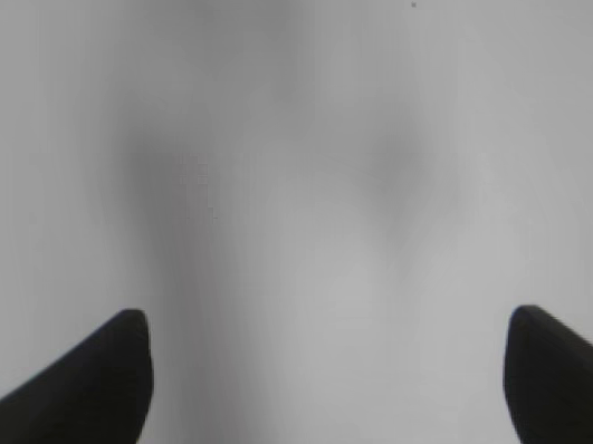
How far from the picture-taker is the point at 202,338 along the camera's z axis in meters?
0.262

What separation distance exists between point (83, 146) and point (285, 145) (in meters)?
0.093

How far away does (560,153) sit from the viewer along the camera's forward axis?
0.742 feet

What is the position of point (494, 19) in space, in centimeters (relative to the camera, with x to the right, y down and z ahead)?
(8.1, -8.3, 22.0)

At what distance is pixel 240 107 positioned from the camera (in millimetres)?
240

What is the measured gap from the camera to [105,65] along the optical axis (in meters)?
0.244

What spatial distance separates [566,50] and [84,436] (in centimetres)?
21.8

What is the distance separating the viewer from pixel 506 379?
0.120m

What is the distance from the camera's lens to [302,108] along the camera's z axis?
237 millimetres

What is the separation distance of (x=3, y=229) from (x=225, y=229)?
0.345ft

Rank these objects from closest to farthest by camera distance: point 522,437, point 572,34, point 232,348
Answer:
1. point 522,437
2. point 572,34
3. point 232,348

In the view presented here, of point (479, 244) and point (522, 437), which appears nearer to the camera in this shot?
point (522, 437)

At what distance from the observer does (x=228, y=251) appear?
25.3cm

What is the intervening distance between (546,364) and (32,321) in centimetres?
24.3

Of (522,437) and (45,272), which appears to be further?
(45,272)

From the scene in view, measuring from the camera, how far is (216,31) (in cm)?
23.6

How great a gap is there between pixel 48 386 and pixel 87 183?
0.180 meters

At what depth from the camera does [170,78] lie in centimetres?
24.2

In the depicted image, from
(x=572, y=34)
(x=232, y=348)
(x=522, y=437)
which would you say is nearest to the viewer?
(x=522, y=437)

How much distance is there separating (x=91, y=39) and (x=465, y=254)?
0.623 ft

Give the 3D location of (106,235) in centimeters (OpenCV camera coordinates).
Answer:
(-8.8, 0.6, 25.9)

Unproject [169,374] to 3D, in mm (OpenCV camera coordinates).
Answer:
(-60, 71, 267)
